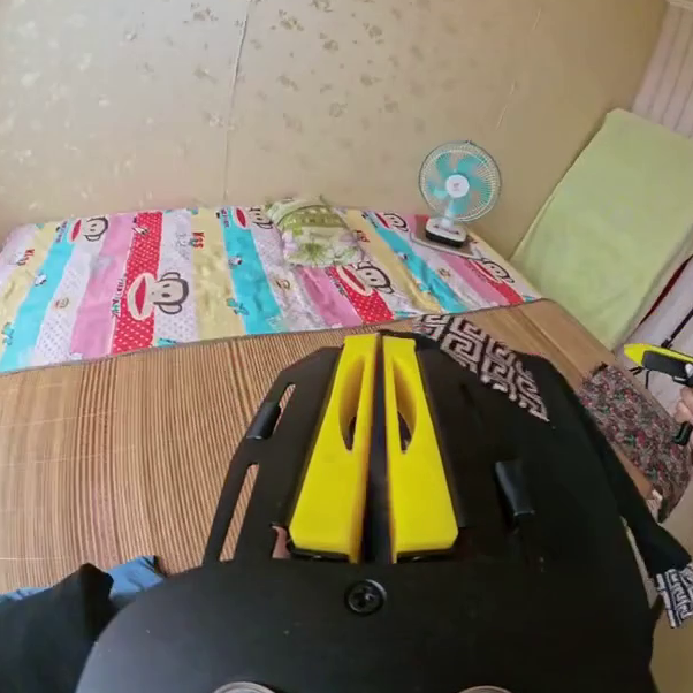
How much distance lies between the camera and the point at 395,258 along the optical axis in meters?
1.263

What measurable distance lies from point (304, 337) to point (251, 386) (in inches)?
8.18

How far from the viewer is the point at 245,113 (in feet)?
3.450

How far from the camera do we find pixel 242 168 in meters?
1.205

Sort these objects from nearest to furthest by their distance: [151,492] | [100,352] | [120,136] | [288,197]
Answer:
[151,492] < [100,352] < [120,136] < [288,197]

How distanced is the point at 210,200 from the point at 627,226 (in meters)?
2.372

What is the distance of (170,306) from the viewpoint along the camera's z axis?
79.9cm

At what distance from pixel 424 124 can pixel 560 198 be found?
127.8cm

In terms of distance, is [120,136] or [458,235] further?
[458,235]

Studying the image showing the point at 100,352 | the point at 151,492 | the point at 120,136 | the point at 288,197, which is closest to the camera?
the point at 151,492

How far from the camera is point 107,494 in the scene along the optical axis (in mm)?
441

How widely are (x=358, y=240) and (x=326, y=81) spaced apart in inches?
27.15

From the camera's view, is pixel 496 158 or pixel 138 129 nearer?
pixel 138 129

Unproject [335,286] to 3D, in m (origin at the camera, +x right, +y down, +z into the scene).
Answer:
(-0.037, -0.195, 1.045)

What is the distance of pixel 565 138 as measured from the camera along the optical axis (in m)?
1.573

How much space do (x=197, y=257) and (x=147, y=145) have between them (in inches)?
21.86

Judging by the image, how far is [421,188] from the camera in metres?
1.397

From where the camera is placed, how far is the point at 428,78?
114.9 cm

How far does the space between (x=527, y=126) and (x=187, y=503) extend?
7.386 ft

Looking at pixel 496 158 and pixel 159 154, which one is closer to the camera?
pixel 159 154

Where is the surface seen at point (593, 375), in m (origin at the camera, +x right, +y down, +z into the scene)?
(0.848, 0.104, 0.918)

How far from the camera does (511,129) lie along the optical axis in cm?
144.6

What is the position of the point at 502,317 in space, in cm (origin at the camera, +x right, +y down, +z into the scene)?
(56.9, -10.8, 110.1)
